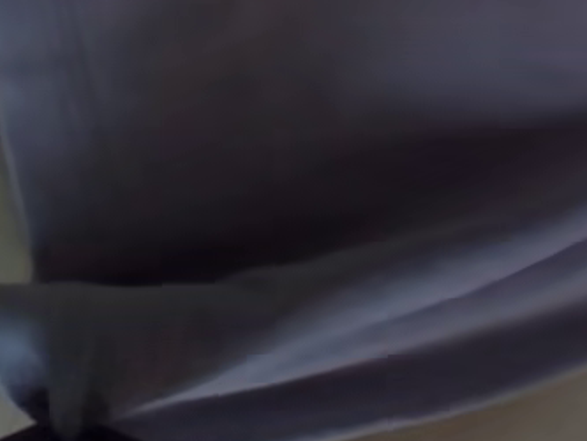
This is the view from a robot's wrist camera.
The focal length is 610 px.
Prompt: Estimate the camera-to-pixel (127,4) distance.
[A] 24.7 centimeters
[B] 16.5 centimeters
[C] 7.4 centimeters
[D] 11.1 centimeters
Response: [D] 11.1 centimeters

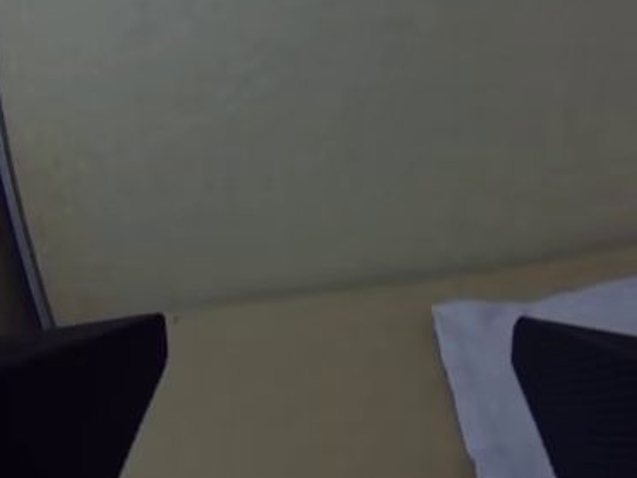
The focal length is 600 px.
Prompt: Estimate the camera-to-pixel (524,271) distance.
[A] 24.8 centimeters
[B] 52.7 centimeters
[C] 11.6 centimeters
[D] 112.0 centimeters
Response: [B] 52.7 centimeters

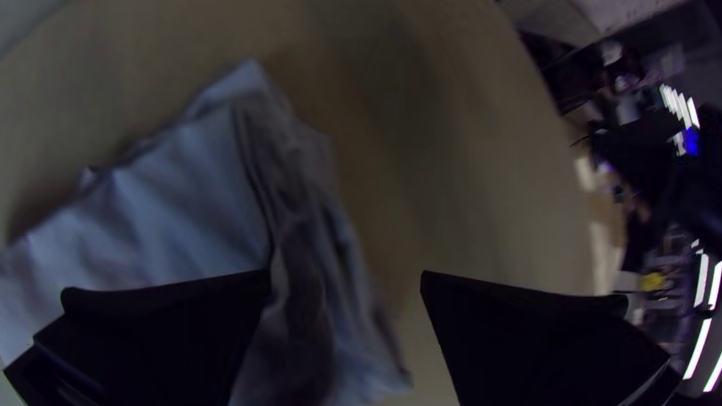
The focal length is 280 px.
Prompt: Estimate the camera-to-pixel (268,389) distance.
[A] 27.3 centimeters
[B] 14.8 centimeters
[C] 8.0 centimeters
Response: [B] 14.8 centimeters

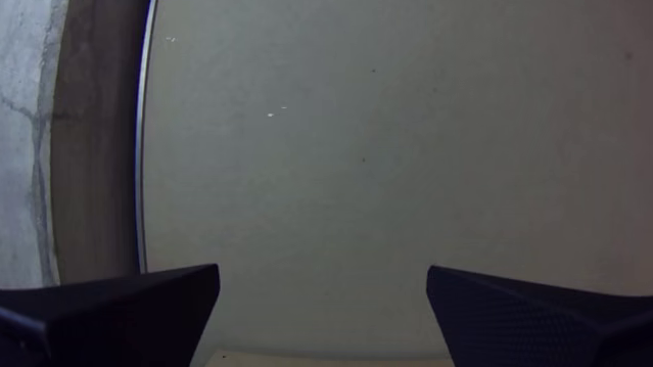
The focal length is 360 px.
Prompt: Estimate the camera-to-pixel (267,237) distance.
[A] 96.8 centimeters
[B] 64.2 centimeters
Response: [B] 64.2 centimeters

